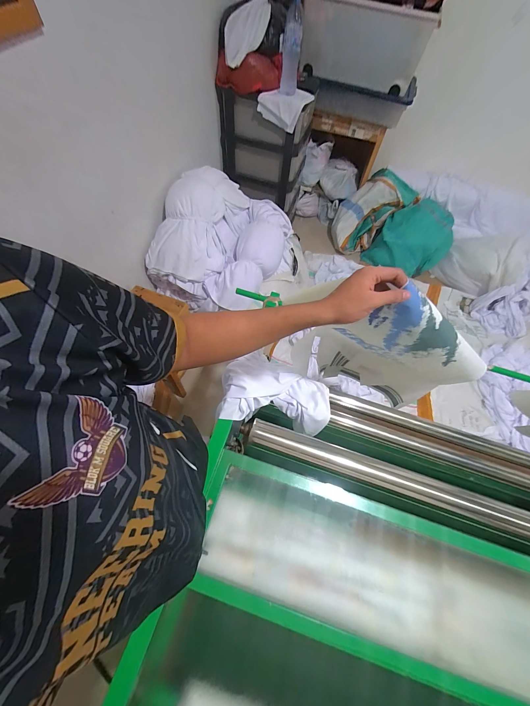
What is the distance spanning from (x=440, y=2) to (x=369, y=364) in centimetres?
180.8

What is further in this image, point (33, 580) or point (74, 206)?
point (74, 206)

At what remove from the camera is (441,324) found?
1.737ft

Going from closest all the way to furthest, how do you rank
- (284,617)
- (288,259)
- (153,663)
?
(284,617) → (153,663) → (288,259)

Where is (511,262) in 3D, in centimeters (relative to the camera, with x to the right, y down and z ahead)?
(152.2, -55.7, 163.6)

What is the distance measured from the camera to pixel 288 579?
768 millimetres

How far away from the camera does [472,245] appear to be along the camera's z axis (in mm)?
1798

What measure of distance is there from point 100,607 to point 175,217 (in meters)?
1.347

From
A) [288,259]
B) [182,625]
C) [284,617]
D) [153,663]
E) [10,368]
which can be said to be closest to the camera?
[10,368]

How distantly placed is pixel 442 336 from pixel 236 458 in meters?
0.550

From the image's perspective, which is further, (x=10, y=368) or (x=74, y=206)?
(x=74, y=206)

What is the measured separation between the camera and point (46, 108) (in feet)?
2.178

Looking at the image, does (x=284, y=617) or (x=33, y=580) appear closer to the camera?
(x=33, y=580)

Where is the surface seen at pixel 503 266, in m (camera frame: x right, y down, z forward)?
(1.502, -0.542, 1.670)

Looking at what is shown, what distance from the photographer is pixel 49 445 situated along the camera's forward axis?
0.178m

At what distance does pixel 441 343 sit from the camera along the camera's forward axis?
57.8 centimetres

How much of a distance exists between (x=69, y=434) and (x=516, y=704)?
912 mm

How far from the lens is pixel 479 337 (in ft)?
6.021

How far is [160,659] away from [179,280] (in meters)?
1.392

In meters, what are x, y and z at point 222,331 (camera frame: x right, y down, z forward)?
(-0.070, -0.034, 0.430)

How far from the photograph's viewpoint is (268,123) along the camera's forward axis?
1.478m

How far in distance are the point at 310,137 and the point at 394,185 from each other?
2.246 ft

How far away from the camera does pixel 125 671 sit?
1.638ft
